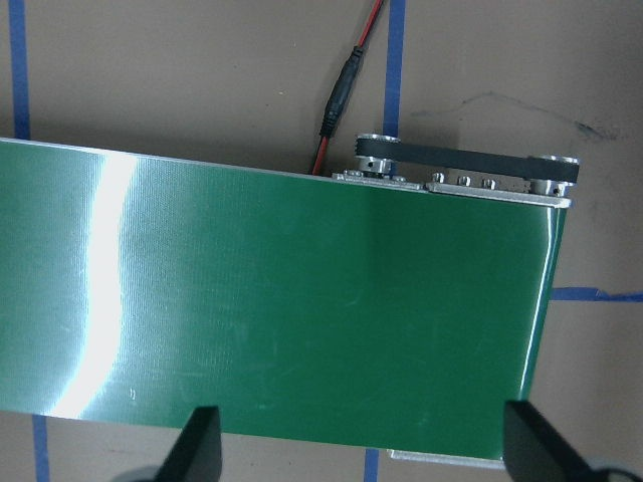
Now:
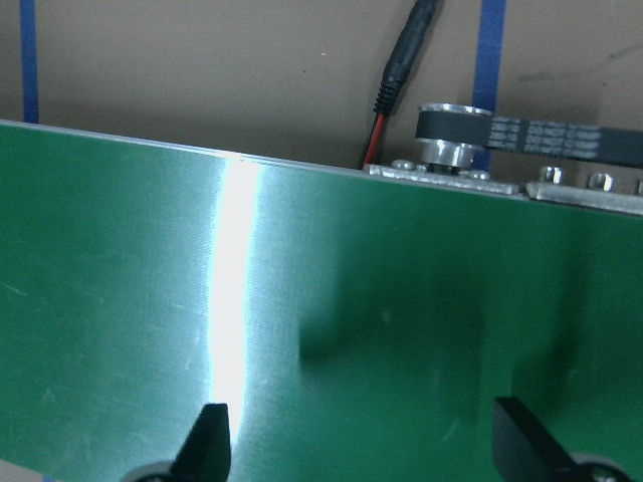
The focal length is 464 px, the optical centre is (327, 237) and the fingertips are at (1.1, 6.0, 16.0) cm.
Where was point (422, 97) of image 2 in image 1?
[350, 125]
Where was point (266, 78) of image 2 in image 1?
[237, 109]
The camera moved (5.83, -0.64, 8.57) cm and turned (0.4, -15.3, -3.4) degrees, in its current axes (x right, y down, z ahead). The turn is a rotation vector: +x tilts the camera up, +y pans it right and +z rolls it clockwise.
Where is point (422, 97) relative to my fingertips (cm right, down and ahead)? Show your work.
Match in image 1: (350, 125)
Lens distortion: small
With the camera's turn undone = (350, 125) rotated by (-0.4, 15.3, 3.4) degrees = (486, 128)
Disparity in x = 486 - 422 = 64 px
Pixels from centre = 486 - 327 = 159 px
Depth = (focal length * move right - pixels from centre * move ahead) / disparity = (464 * 5.83 - 159 * 8.57) / 64 = (2705.12 - 1362.63) / 64 = 1342.49 / 64 = 21.0 cm
Right of the camera = (x - centre x) * depth / focal length = (422 - 327) * 21.0 / 464 = 4.3 cm
Down from the camera = (y - centre y) * depth / focal length = (97 - 237) * 21.0 / 464 = -6.3 cm
From the fingertips = (right, down, depth) - fingertips = (4.3, -6.3, 21.0) - (1.1, 6.0, 16.0) = (3.2, -12.3, 5.0) cm
Between the fingers? no
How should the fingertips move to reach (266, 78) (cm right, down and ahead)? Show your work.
Match in image 1: (237, 109)
Lens distortion: small
With the camera's turn undone = (237, 109) rotated by (-0.4, 15.3, 3.4) degrees = (370, 113)
Disparity in x = 370 - 266 = 104 px
Pixels from centre = 370 - 327 = 43 px
Depth = (focal length * move right - pixels from centre * move ahead) / disparity = (464 * 5.83 - 43 * 8.57) / 104 = (2705.12 - 368.51) / 104 = 2336.61 / 104 = 22.5 cm
Right of the camera = (x - centre x) * depth / focal length = (266 - 327) * 22.5 / 464 = -3.0 cm
Down from the camera = (y - centre y) * depth / focal length = (78 - 237) * 22.5 / 464 = -7.7 cm
From the fingertips = (right, down, depth) - fingertips = (-3.0, -7.7, 22.5) - (1.1, 6.0, 16.0) = (-4.1, -13.7, 6.5) cm
Between the fingers? no
